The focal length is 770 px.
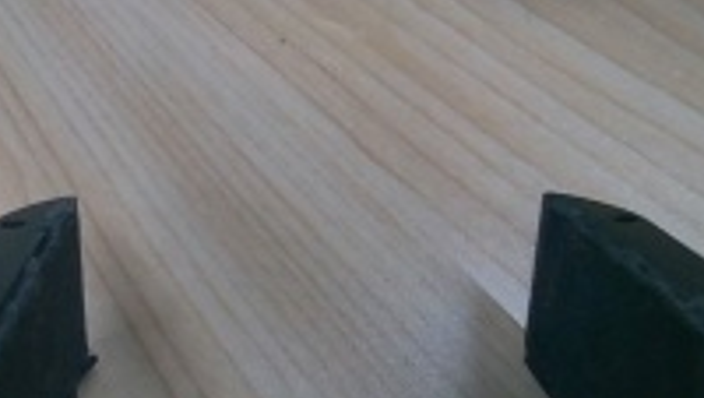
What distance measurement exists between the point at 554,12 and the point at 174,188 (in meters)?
0.077

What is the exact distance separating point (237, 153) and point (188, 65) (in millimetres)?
20

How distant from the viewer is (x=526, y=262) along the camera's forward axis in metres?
0.118

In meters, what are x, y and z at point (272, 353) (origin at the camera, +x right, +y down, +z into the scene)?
(-0.011, 0.021, 0.106)

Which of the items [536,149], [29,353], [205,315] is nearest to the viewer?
[29,353]

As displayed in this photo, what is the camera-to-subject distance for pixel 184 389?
10.2 cm

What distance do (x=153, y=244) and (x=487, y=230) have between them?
0.166ft

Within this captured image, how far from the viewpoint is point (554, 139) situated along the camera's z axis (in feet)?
0.428

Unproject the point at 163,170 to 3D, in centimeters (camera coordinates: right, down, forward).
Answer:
(-3.0, -0.4, 11.9)

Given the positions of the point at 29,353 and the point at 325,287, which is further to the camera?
the point at 325,287

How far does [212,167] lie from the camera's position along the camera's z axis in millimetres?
120

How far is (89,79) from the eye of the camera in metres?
0.126

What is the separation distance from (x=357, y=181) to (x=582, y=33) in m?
0.052

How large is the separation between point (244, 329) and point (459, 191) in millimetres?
40

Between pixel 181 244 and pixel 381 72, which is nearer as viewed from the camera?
pixel 181 244

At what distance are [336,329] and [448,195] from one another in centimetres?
2.9

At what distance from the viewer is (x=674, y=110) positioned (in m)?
0.136

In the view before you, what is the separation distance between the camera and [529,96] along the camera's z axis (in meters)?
0.134

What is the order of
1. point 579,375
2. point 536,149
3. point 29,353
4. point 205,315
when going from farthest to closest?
point 536,149, point 205,315, point 579,375, point 29,353

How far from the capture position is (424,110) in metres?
0.130

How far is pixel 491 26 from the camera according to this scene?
142 millimetres

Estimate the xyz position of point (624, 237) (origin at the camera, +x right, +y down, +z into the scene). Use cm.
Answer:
(2.8, 0.4, 8.3)
